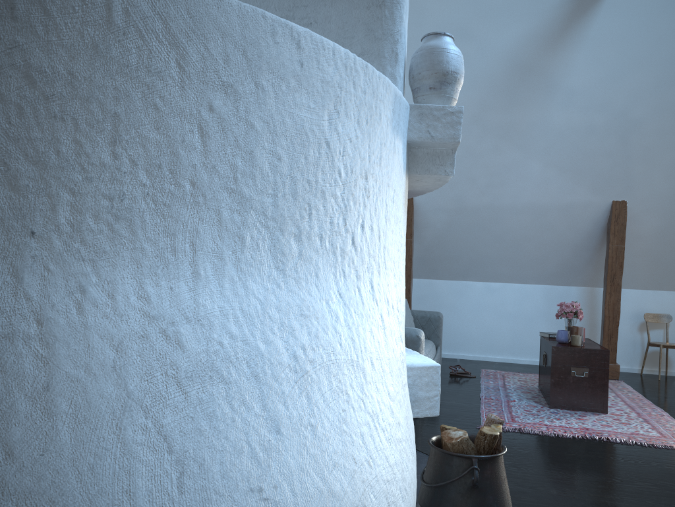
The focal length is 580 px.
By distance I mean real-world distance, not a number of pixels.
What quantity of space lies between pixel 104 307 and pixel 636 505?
8.56 feet

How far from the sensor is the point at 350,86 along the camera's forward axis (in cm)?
157

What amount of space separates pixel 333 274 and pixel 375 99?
547 millimetres

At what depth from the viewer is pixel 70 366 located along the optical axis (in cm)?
100

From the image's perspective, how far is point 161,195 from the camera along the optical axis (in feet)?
3.91

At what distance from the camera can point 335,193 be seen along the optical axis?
1521mm

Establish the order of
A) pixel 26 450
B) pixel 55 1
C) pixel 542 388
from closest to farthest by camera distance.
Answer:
pixel 26 450, pixel 55 1, pixel 542 388

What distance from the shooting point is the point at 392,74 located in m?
2.04

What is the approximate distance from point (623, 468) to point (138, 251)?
3.06 meters

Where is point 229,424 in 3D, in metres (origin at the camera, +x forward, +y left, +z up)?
(1.08, 0.20, -0.32)

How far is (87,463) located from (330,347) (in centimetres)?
61

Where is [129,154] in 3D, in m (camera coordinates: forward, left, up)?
(1.16, 0.41, 0.20)

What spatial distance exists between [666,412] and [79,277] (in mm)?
4899

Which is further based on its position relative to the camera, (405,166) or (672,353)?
(672,353)

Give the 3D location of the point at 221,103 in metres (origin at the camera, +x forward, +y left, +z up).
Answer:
(1.27, 0.25, 0.32)

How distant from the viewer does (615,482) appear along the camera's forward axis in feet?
9.68

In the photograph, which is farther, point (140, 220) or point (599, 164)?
point (599, 164)

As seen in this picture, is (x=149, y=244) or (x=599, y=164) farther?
(x=599, y=164)

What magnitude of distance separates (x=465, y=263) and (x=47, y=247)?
6.29m

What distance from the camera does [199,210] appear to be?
4.05 feet

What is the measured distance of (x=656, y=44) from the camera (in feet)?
16.7

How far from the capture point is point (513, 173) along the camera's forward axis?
6140mm

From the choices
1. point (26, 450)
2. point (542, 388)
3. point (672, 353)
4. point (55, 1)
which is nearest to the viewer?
point (26, 450)
